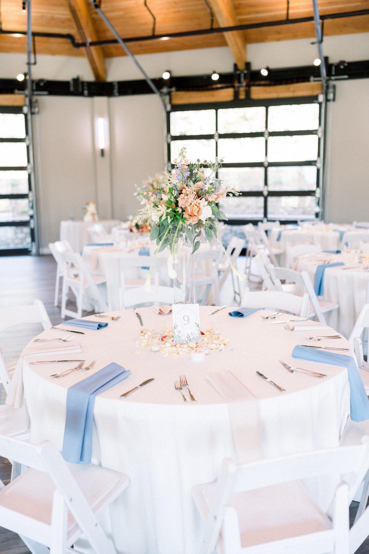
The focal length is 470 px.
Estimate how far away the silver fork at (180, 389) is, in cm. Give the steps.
Opposite edges: (175, 380), (185, 401)
True size across the view ~ 9.2 cm
Size in pixels = sqrt((185 - 175)**2 + (401 - 380)**2) = 23 px
Depth = focal length * true size / size in pixels = 470 * 9.2 / 23 = 188.0 cm
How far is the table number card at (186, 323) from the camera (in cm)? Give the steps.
Opposite edges: (186, 303), (186, 342)
True size across the view ~ 18.5 cm
Size in pixels = 342 - 303 = 39 px
Depth = focal length * true size / size in pixels = 470 * 18.5 / 39 = 222.9 cm
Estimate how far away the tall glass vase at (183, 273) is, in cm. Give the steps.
Opposite edges: (183, 244), (184, 304)
True size across the view ~ 29.6 cm
Size in pixels = sqrt((184 - 183)**2 + (304 - 244)**2) = 60 px
Depth = focal length * true size / size in pixels = 470 * 29.6 / 60 = 231.9 cm
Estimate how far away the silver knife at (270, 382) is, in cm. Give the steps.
Opposite edges: (256, 371), (284, 391)
True size across the view ~ 13.6 cm
Size in pixels = sqrt((284 - 256)**2 + (391 - 371)**2) = 34 px
Depth = focal length * true size / size in pixels = 470 * 13.6 / 34 = 188.0 cm
